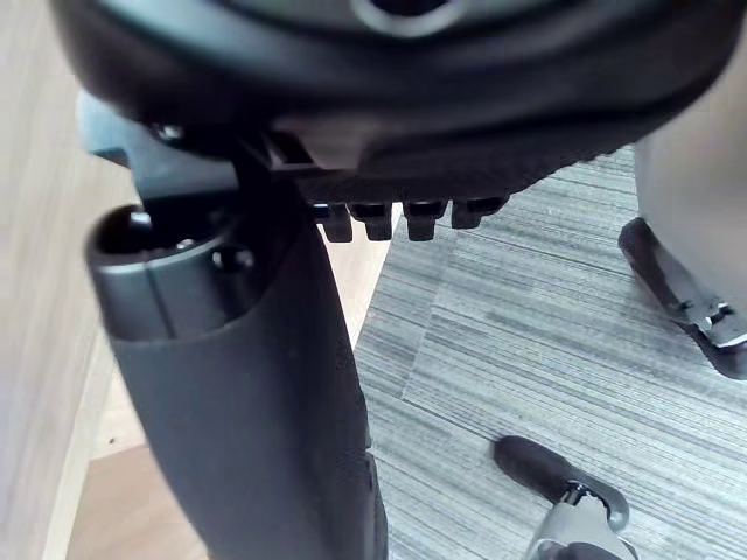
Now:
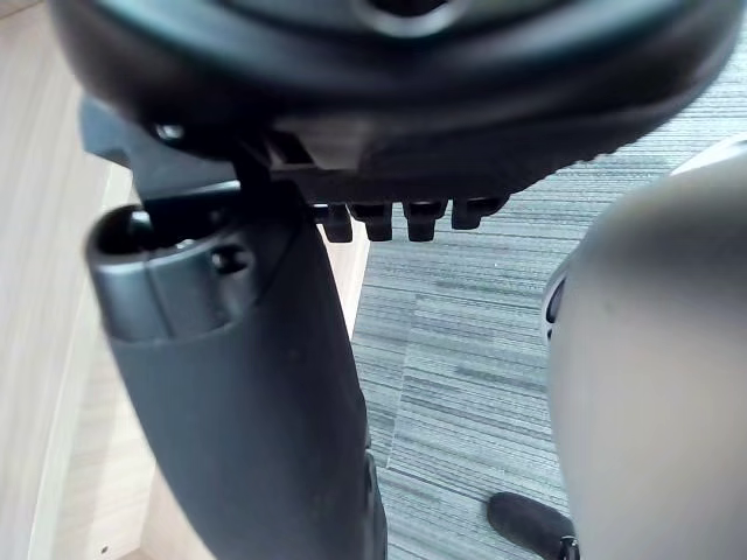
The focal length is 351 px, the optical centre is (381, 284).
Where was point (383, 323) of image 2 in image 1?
[417, 259]
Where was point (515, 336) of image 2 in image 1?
[555, 289]
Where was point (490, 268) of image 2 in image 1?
[543, 215]
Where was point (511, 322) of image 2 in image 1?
[555, 274]
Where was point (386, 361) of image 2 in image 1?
[415, 297]
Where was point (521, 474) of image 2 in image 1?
[535, 421]
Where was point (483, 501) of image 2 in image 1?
[493, 440]
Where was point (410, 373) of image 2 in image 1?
[437, 313]
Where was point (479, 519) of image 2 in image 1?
[485, 456]
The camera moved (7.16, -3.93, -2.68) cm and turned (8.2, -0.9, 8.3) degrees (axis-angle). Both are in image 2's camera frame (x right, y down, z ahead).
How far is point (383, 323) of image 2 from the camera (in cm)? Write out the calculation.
In image 1: (417, 259)
Lens distortion: small
Corrected for the turn = (417, 259) rotated by (-8.2, 0.9, -8.3) degrees = (422, 304)
Shift in x = 422 - 383 = 39 px
Pixels from centre = 422 - 381 = 41 px
Depth = (focal length · move right - pixels from centre · move ahead) / shift = (351 · 7.16 - 41 · (-2.68)) / 39 = (2513.16 - (-109.88)) / 39 = 2623.04 / 39 = 67.3 cm
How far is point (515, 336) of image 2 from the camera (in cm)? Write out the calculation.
In image 1: (555, 289)
Lens distortion: small
Corrected for the turn = (555, 289) rotated by (-8.2, 0.9, -8.3) degrees = (566, 314)
Shift in x = 566 - 515 = 51 px
Pixels from centre = 566 - 381 = 185 px
Depth = (focal length · move right - pixels from centre · move ahead) / shift = (351 · 7.16 - 185 · (-2.68)) / 51 = (2513.16 - (-495.8)) / 51 = 3008.96 / 51 = 59.0 cm
